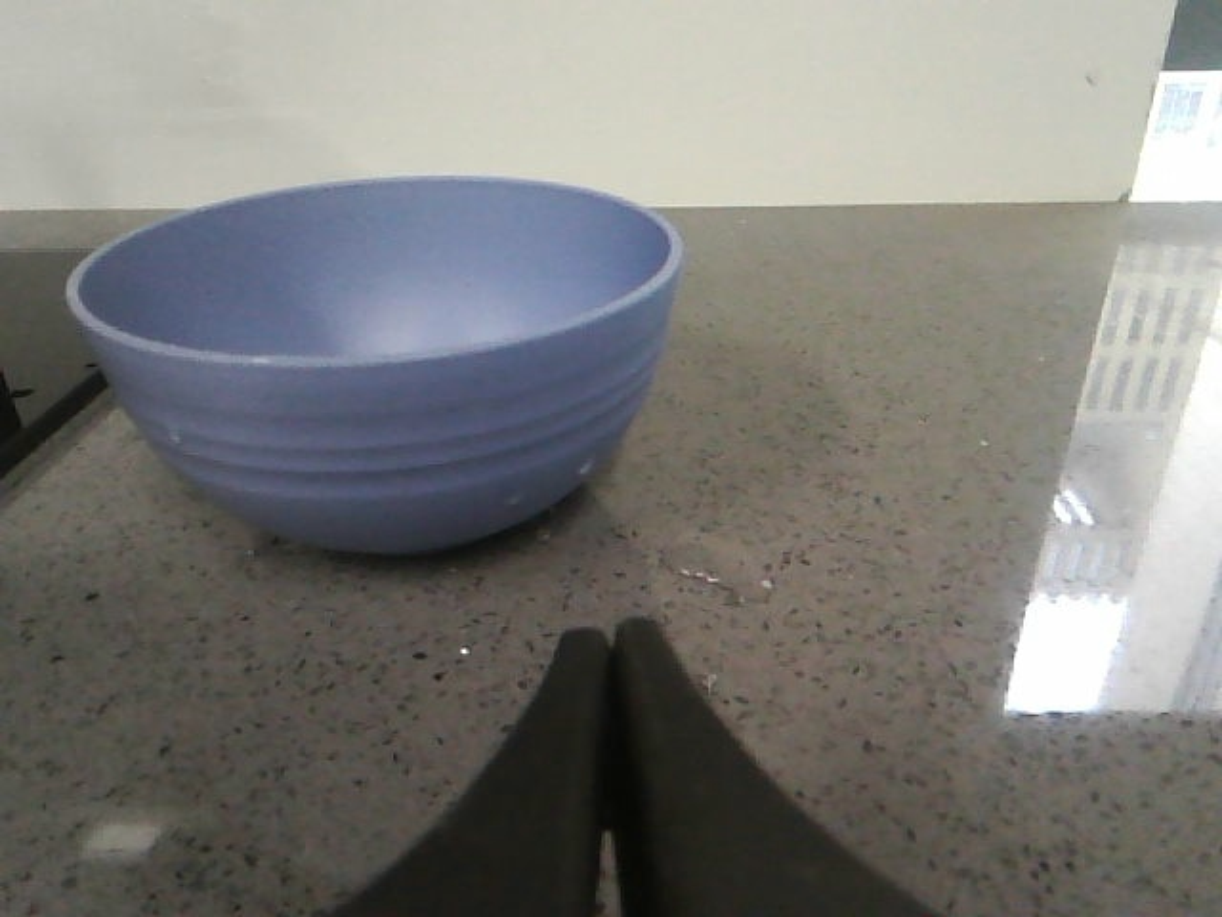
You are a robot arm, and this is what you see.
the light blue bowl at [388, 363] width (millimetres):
122
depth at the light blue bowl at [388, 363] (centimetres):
18.6
